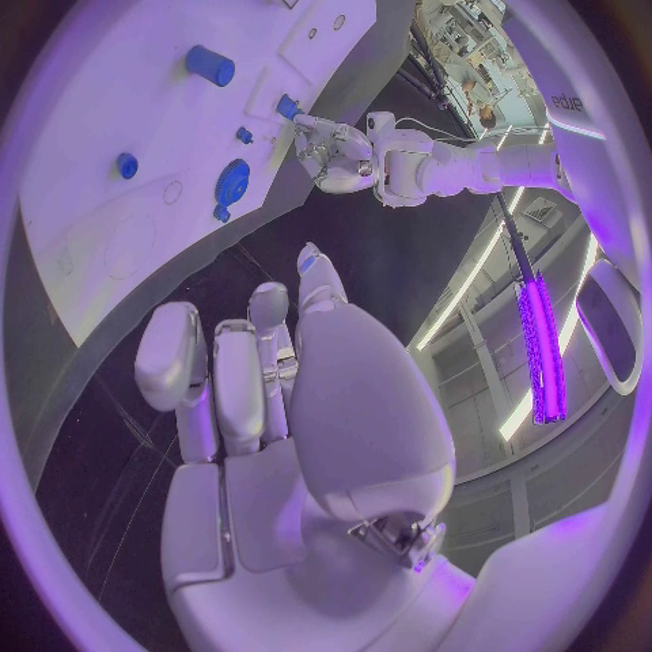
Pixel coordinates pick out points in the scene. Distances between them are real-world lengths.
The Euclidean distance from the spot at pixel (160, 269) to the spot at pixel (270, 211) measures 35.6 cm.
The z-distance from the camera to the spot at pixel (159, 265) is 17.6 cm.
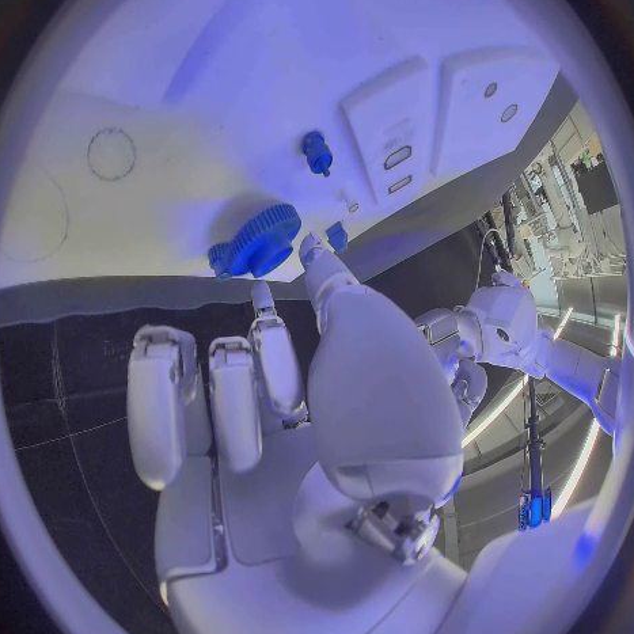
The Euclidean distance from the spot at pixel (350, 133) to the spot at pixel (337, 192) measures 5.1 cm.
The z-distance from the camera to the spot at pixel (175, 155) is 5.6 cm.
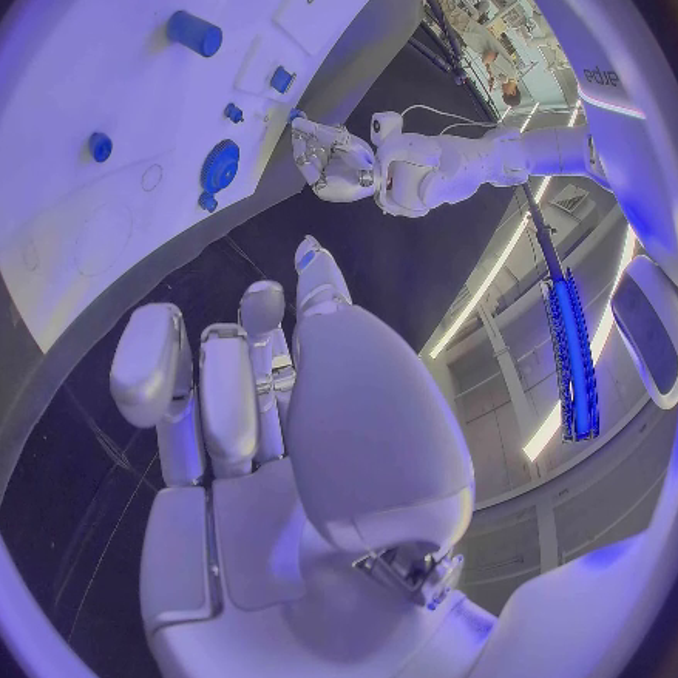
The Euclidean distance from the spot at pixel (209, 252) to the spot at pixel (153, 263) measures 58.9 cm.
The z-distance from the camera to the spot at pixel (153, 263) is 19.1 cm.
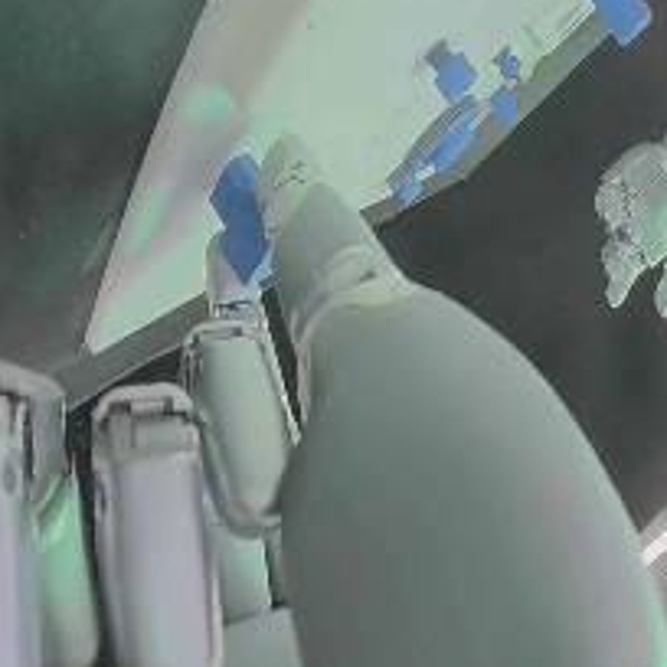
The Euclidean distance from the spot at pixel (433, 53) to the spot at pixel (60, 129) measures 11.0 cm.
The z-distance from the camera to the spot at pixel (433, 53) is 13.0 cm.
